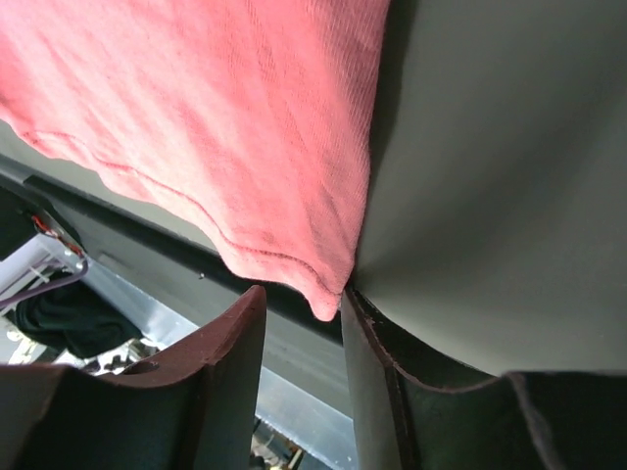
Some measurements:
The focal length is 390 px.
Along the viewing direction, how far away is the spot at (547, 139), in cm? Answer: Maybe 6.5 cm.
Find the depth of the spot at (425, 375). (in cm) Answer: It's about 6.8 cm away.
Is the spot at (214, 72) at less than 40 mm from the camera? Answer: no
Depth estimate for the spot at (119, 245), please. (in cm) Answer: It's roughly 32.9 cm from the lens.
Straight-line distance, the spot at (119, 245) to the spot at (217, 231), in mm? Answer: About 214 mm apart.
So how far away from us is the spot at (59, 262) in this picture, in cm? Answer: Roughly 74.1 cm from the viewpoint.
